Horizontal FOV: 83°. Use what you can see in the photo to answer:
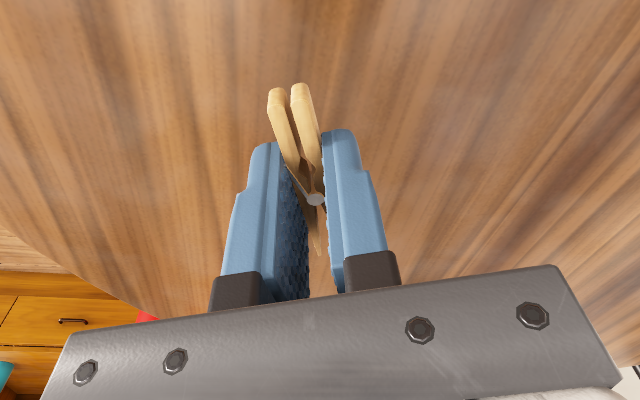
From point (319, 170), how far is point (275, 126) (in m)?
0.02

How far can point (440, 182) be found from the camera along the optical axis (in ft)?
0.82

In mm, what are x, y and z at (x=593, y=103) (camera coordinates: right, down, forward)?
(157, -56, 210)

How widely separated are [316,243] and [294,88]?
64 mm

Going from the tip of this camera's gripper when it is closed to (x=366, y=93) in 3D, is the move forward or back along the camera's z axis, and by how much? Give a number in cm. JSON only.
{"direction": "forward", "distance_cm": 6.9}

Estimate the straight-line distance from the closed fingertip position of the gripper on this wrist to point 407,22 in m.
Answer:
0.10

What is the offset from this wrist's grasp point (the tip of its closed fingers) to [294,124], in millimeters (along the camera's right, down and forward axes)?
(-6, -15, -18)

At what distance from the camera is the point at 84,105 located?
19.9cm

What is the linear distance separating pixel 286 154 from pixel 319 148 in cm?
1.0

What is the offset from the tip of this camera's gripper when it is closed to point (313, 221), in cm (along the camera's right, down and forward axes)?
(0.0, 1.6, 0.4)

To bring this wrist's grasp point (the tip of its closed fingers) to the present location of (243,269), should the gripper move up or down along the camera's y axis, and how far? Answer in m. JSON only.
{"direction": "down", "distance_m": 0.024}

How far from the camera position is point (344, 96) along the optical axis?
20.1cm

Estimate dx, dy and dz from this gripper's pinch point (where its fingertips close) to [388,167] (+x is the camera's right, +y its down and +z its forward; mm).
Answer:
(47, -13, 107)

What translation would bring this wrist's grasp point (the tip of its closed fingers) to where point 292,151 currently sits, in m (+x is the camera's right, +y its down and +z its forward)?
(-0.006, -0.007, -0.020)

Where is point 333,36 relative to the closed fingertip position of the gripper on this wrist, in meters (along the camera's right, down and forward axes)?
(0.009, -0.072, 0.046)

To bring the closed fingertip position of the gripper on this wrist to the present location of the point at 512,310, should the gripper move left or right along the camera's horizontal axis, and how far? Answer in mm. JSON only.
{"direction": "right", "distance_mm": 34}

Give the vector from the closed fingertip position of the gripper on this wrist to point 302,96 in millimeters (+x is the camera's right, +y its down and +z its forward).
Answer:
(-3, -20, -31)

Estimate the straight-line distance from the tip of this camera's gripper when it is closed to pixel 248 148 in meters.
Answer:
0.10

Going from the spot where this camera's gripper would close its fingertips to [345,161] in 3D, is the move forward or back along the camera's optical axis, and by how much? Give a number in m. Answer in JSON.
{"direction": "back", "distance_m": 0.028}

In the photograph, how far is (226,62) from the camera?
18.5 cm
